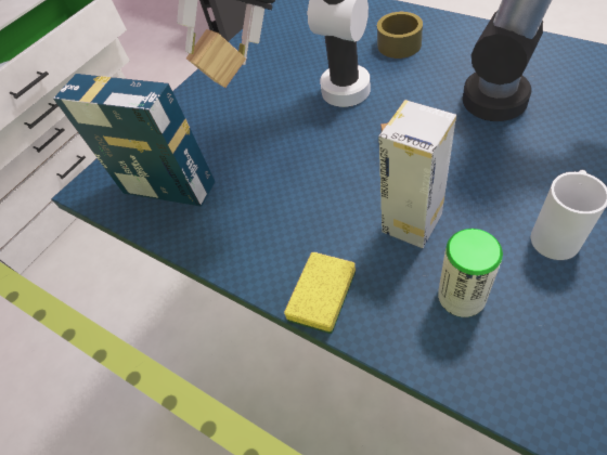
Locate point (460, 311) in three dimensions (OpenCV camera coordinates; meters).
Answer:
(0.208, 0.112, 0.595)

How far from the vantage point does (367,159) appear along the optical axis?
808mm

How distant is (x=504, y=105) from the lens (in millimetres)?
786

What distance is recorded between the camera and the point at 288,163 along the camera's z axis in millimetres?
833

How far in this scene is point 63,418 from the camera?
4.735ft

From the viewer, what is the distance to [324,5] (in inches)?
30.22

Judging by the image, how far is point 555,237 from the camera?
603mm

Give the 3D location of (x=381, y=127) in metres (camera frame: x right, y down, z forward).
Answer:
(0.140, -0.180, 0.823)

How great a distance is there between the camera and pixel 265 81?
98.3 cm

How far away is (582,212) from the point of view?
54.9 cm

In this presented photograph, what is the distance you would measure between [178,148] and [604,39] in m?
2.266

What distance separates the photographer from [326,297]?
63.4cm

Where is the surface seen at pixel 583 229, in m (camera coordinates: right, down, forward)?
(0.367, 0.002, 0.574)

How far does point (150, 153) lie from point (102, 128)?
0.237 ft

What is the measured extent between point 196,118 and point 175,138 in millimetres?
258

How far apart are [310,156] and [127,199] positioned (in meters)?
0.330

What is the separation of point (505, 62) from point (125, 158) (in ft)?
2.051
